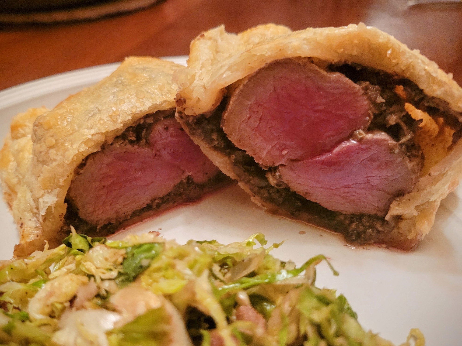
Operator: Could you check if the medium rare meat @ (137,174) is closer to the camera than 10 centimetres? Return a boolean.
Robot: false
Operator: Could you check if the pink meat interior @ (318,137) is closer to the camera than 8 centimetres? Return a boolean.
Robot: false
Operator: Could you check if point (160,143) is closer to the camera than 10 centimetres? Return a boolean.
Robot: false
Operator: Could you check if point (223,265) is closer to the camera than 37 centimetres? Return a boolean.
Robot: true
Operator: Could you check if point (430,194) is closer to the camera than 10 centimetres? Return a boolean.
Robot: false
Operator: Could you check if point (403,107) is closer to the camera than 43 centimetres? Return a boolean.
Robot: true
